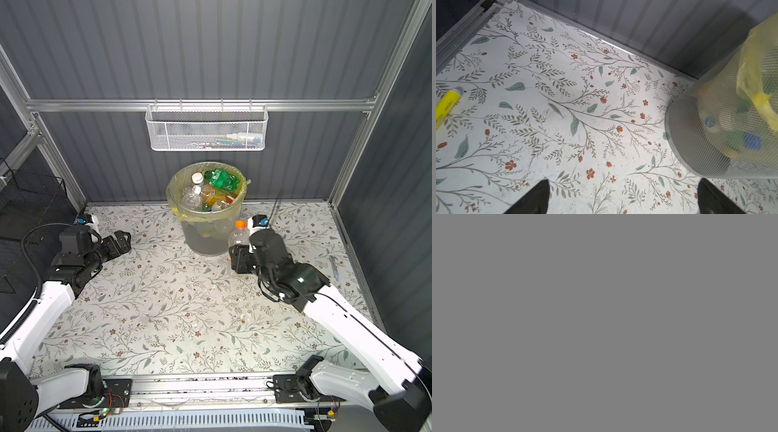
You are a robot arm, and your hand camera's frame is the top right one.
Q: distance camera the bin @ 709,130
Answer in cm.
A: 27.1 centimeters
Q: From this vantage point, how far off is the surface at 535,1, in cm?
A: 43.2 centimeters
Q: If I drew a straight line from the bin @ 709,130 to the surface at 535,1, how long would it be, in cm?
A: 53.3 centimeters
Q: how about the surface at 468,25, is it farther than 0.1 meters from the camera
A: yes
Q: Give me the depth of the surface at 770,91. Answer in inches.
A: 6.5 inches
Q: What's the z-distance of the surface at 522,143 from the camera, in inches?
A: 10.7 inches
